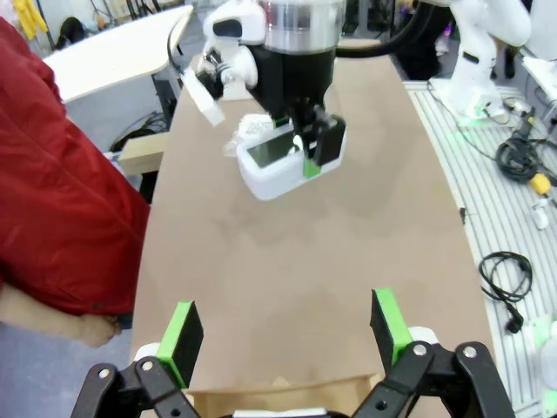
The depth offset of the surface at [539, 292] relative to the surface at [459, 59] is -195 mm.
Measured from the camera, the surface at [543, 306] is 529 mm away.
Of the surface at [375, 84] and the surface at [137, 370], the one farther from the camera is the surface at [375, 84].
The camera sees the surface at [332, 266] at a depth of 508 mm.
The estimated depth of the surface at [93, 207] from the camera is 561 mm.
